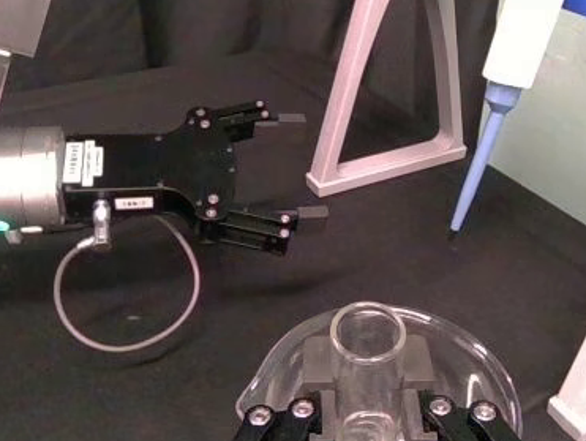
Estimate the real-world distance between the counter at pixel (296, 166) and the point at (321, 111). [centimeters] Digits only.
12.5
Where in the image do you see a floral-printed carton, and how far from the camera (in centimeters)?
Not visible
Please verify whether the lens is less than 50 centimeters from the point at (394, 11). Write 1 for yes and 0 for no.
0
